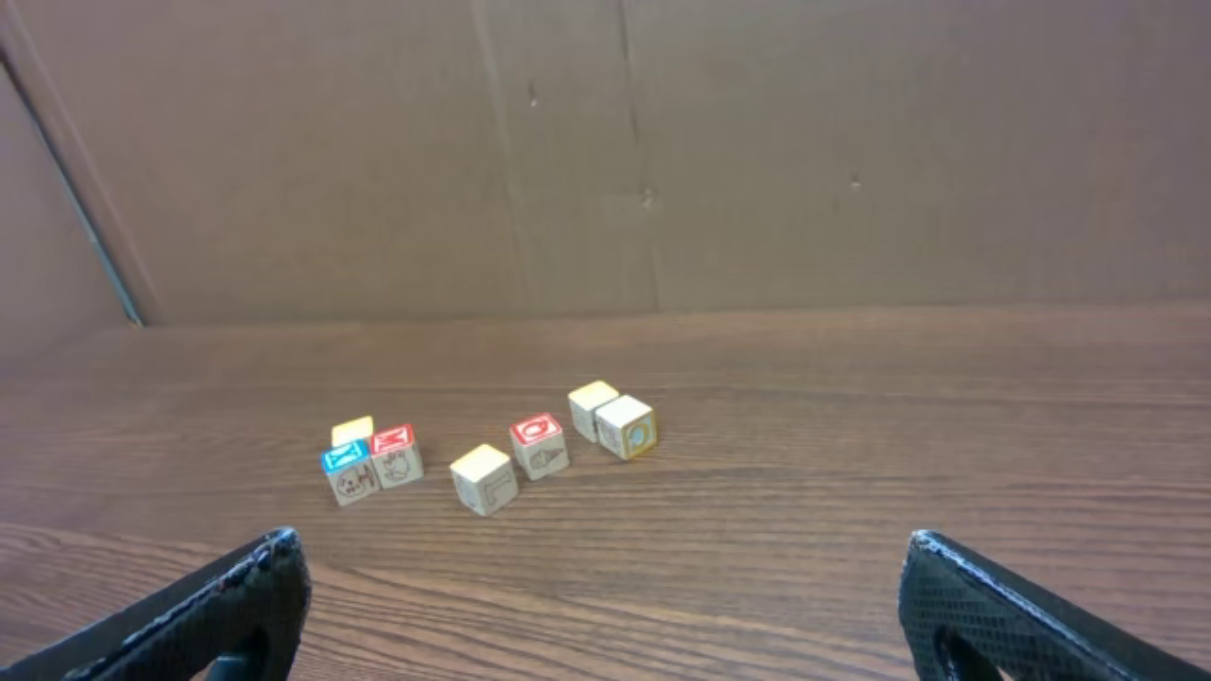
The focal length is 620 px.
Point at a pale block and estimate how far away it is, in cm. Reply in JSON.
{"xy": [485, 479], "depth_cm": 38.9}
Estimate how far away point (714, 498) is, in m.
0.38
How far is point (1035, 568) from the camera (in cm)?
29.6
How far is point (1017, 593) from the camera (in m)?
0.07
